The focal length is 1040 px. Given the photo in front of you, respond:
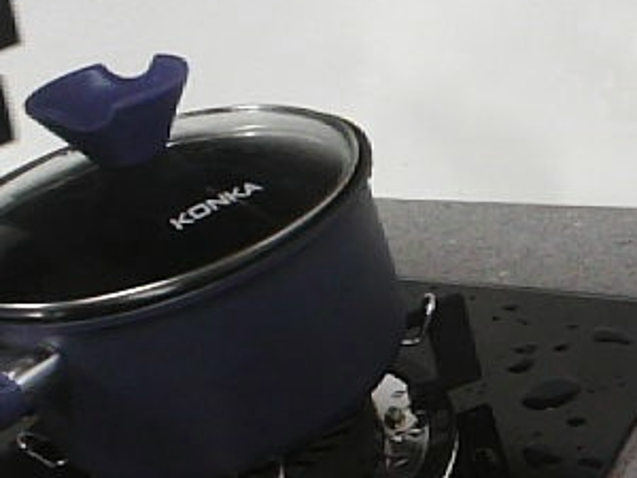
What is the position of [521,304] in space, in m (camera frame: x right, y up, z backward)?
(0.108, -0.035, -0.545)

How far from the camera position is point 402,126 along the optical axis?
683 millimetres

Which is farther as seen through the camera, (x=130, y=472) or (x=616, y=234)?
(x=616, y=234)

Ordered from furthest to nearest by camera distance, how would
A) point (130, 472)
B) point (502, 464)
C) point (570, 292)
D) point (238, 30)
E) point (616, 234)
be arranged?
point (238, 30) > point (616, 234) > point (570, 292) > point (502, 464) > point (130, 472)

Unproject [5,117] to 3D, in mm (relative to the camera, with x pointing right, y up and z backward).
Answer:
(-97, 37, -347)

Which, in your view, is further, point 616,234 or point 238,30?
point 238,30

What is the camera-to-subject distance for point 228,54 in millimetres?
736

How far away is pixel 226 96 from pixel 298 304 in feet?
1.350

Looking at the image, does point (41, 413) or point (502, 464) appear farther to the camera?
point (502, 464)

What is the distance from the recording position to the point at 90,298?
0.352m

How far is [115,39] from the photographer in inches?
31.20

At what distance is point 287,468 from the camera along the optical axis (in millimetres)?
418

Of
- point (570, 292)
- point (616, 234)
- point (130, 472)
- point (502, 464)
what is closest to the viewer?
point (130, 472)

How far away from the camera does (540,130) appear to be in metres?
0.623

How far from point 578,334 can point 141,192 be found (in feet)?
0.755

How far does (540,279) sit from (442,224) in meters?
0.108

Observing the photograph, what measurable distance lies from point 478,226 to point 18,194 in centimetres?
30.3

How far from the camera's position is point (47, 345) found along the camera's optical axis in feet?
1.212

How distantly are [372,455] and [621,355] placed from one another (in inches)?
5.16

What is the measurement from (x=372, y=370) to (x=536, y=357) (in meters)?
0.130

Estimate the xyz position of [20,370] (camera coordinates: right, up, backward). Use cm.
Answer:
(-10.1, -4.5, -36.9)

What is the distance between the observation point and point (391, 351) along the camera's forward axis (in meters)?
0.415

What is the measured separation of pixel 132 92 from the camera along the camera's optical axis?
0.393 metres
